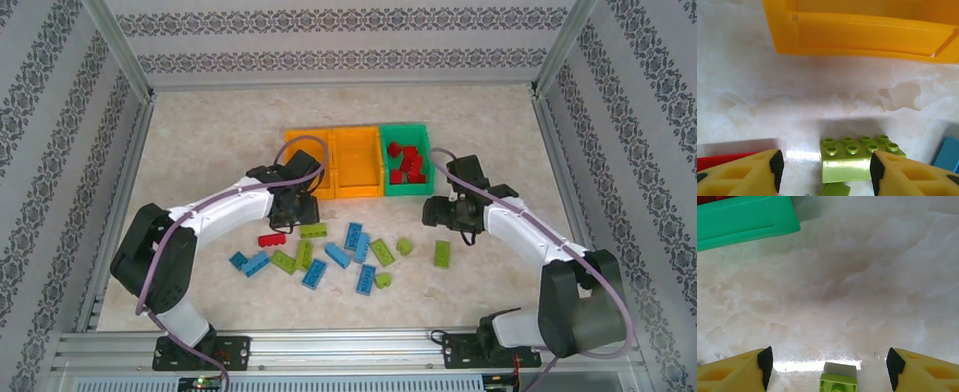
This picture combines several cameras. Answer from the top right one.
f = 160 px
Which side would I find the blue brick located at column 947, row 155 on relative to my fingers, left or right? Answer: right
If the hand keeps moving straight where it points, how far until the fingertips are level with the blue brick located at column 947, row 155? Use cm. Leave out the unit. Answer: 4.0
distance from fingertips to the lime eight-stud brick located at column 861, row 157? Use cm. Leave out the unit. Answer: 3.7
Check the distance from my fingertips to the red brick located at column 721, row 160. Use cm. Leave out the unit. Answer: 9.1
